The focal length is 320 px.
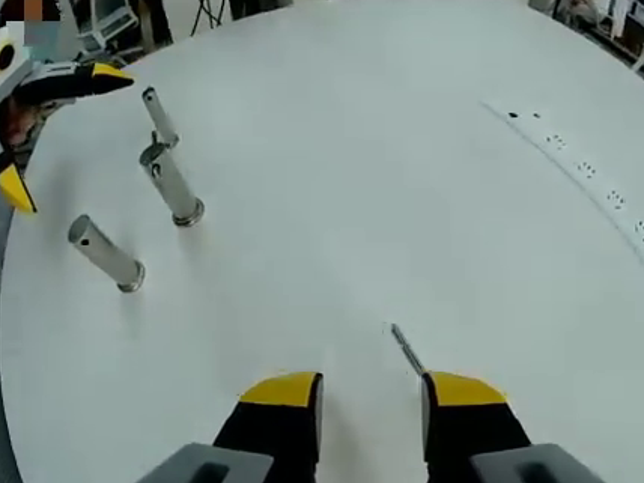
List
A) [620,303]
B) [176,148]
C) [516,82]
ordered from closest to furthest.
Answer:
[620,303] < [176,148] < [516,82]

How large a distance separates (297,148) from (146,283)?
157 mm

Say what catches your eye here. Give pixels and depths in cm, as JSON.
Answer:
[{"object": "thin metal cotter pin", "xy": [408, 351], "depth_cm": 16.2}]

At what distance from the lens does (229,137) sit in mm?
271

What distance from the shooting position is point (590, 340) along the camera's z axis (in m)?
0.145

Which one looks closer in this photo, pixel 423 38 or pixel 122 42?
pixel 423 38

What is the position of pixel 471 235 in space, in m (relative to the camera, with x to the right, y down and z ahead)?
(0.100, -0.004, 0.197)

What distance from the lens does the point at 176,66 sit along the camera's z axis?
384mm

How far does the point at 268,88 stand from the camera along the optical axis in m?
0.314

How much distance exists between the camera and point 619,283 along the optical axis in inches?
6.35

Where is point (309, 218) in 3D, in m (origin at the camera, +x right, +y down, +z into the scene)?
(-0.009, -0.015, 0.215)

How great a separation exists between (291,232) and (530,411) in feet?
0.611

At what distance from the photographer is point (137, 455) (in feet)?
0.444

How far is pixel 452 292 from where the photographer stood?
0.177 m

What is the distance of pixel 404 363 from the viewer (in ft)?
0.520

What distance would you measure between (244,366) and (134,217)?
0.157 metres

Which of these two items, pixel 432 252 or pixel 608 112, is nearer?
pixel 432 252

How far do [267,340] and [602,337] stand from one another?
219 millimetres
